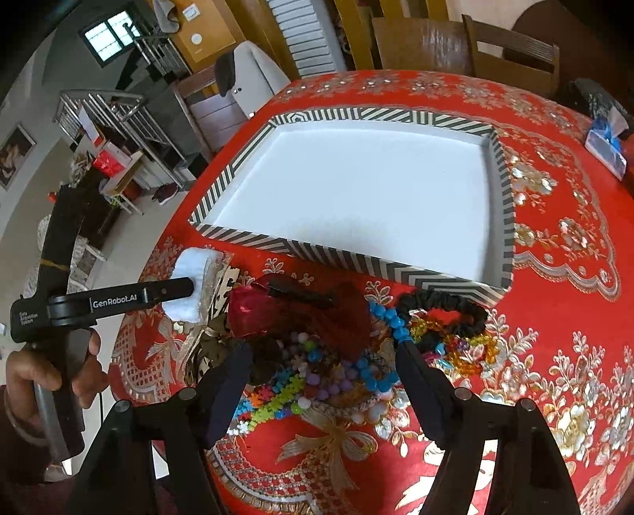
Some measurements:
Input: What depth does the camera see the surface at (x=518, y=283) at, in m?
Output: 0.160m.
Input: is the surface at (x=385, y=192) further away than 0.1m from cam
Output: Yep
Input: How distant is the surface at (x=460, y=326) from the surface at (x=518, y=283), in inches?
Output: 3.1in or so.
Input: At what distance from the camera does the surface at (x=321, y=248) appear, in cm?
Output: The depth is 18.7cm.
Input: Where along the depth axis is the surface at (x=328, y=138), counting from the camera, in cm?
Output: Around 30.6cm.
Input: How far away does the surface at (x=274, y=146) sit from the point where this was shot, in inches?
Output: Around 13.3in.
